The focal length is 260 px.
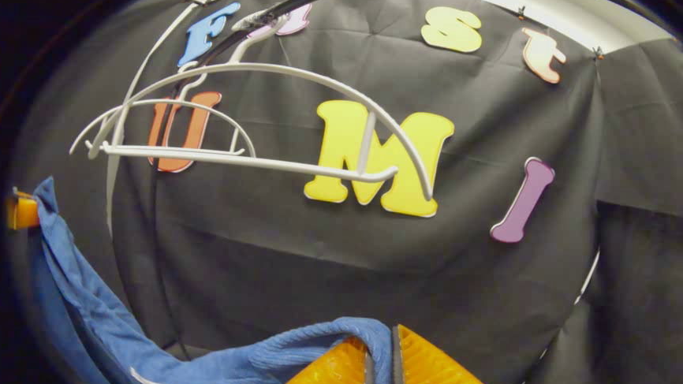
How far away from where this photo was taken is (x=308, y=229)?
660 millimetres

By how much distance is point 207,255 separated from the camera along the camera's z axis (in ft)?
2.240

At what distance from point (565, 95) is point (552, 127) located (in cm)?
19.2

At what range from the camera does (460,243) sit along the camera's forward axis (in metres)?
0.623

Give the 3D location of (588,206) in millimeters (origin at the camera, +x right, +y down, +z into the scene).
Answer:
(842, 13, 564)

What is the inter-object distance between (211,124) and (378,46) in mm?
520

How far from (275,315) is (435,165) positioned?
68.5cm

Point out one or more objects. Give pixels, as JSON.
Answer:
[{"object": "blue garment", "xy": [136, 350]}, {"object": "white hangers", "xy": [270, 137]}]

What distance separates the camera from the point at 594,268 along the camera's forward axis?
531mm

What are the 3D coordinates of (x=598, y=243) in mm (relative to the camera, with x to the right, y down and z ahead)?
(910, 162, 537)

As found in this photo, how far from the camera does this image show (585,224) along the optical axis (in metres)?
0.566

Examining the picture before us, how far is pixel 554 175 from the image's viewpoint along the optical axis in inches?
22.95

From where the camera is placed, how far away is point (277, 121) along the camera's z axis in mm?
635

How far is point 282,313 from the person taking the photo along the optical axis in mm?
686

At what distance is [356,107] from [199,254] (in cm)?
65.6
